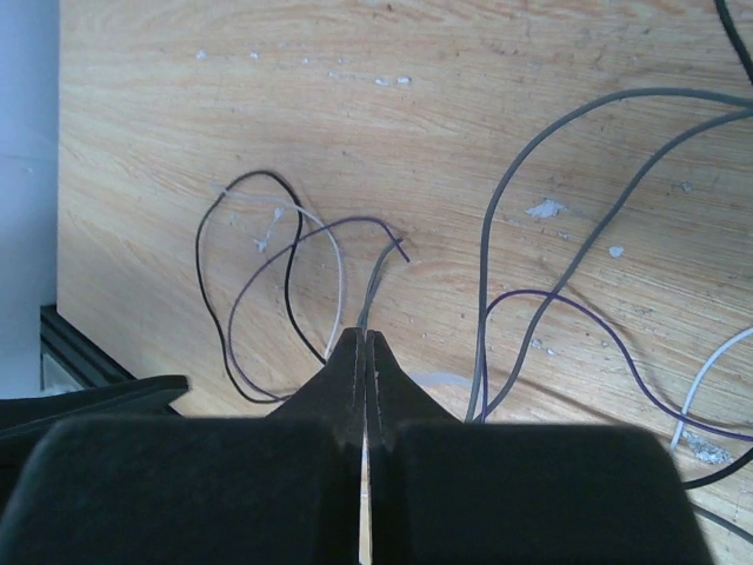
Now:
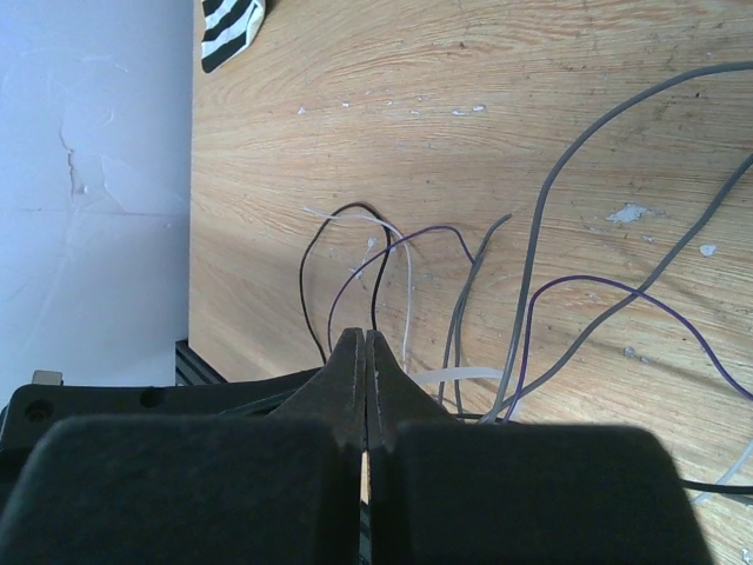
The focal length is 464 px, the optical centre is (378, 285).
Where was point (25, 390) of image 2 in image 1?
moved
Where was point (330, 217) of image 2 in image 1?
[232, 182]
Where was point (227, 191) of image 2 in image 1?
[107, 137]
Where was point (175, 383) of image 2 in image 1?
[40, 353]
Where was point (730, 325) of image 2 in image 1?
[628, 323]
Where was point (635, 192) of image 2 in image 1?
[555, 188]
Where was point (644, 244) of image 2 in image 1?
[559, 240]
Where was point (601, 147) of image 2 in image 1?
[526, 139]
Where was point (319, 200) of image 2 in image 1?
[220, 161]
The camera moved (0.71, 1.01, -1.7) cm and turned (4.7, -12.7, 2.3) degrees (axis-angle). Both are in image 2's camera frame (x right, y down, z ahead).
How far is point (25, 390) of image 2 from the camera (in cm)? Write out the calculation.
In image 1: it moved, so can't triangulate
Depth by eye ≈ 14.9 cm
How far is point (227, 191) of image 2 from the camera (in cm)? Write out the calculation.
In image 1: (107, 137)
Lens distortion: small
Without the rotation = (107, 137) rotated by (-4.7, 12.7, -2.3) degrees = (231, 198)
Parallax in y = 198 − 191 = 7 px, too small to triangulate
Depth by eye ≈ 54.4 cm
